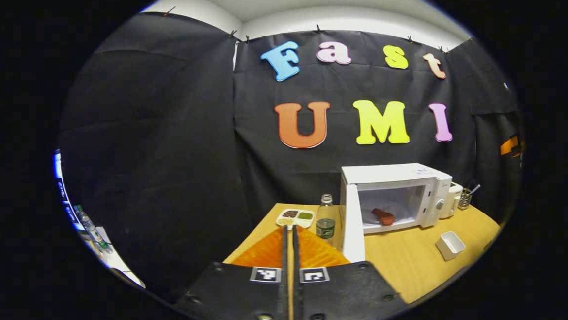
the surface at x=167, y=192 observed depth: 56 cm
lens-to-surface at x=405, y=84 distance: 67 cm
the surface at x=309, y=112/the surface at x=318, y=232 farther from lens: The surface at x=309, y=112
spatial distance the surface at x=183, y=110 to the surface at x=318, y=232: 81 cm
